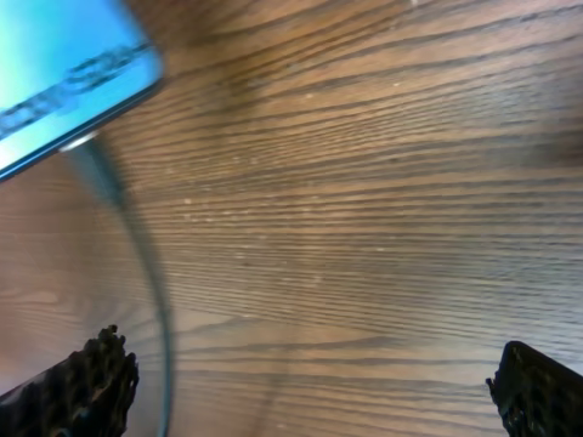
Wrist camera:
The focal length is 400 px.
The phone sits 0.125 metres from the gripper's fingertips.
